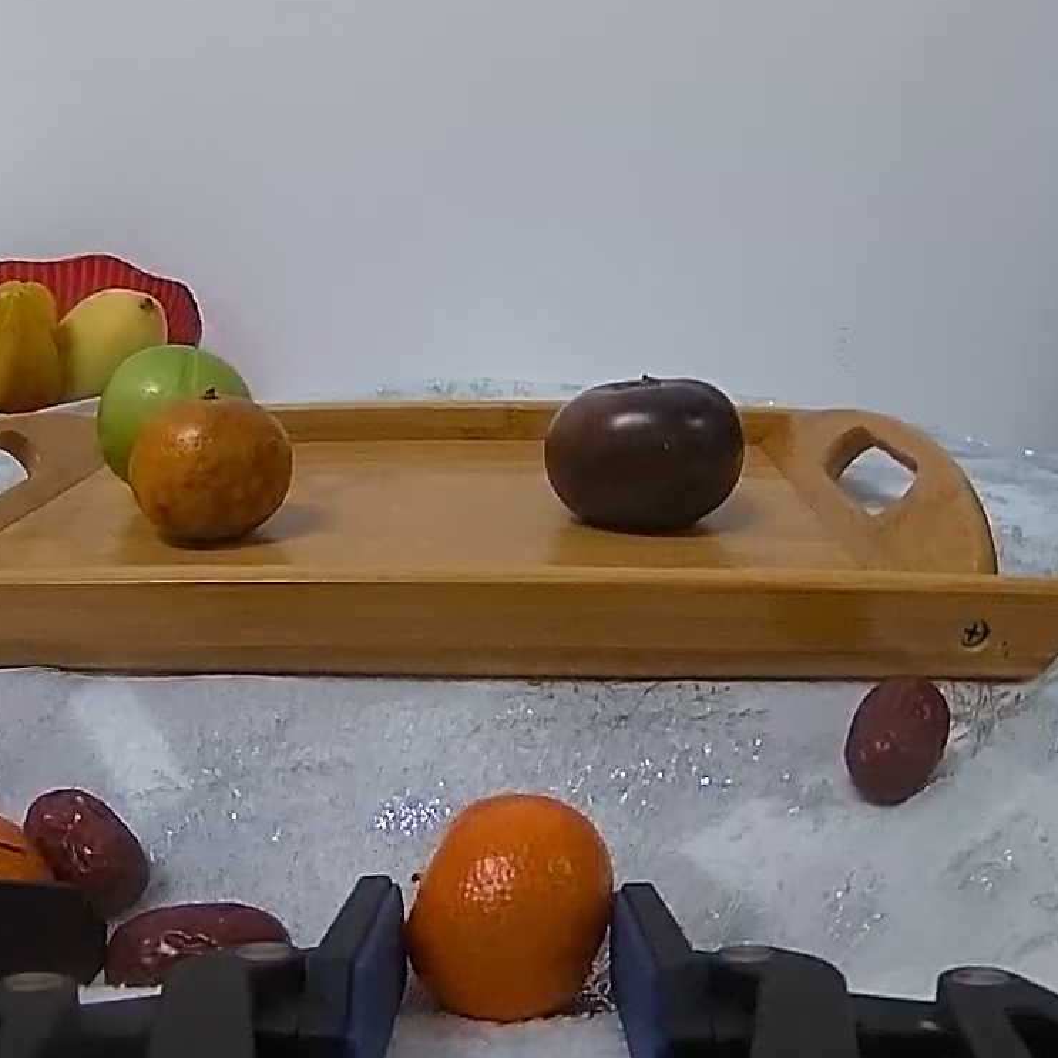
To get to the wooden tray at pixel (375, 571), does the small dark fruit at pixel (897, 738) need to travel up or down in the frame?
Up
So in this shot, is the green fruit at pixel (154, 379) right or left of the wooden tray at pixel (375, 571)?
Left
The green fruit at pixel (154, 379) doesn't move. Which direction in the frame, up or down, does the wooden tray at pixel (375, 571) have to travel to reach it?
Up
in this photo, which way does the small dark fruit at pixel (897, 738) have to slide to end up at the wooden tray at pixel (375, 571): right or left?
Left
